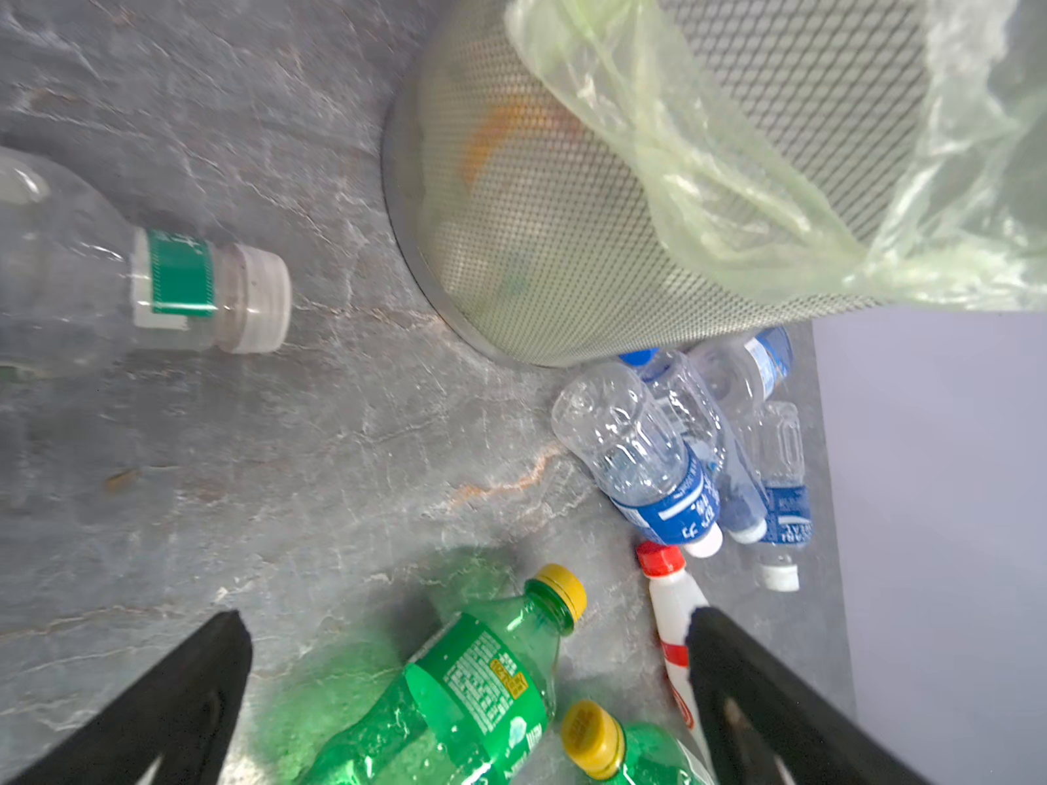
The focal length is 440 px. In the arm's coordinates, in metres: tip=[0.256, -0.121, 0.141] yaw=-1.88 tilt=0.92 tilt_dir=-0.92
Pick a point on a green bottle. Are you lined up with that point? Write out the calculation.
Green bottle: at (457, 723)
Going straight down, the gripper lands at: (276, 572)
Gap right in the picture ≈ 0.059 m
Gap up in the picture ≈ -0.053 m
Picture right, in the arm's axes = (cos(yaw), sin(yaw)) = (cos(-1.88), sin(-1.88)) = (-0.304, -0.953)
Picture up, in the arm's axes = (-sin(yaw), cos(yaw)) = (0.953, -0.304)
Move = gap right × picture right + gap up × picture up = 0.059 × (-0.304, -0.953) + (-0.053) × (0.953, -0.304) = (-0.068, -0.040) m
Target = tip + move = (0.256, -0.121) + (-0.068, -0.040) = (0.188, -0.161) m
Distance to move = √((-0.068)² + (-0.040)²) = 0.079 m
Lined up (within 0.02 m)? 0.079 ≥ 0.02, so no
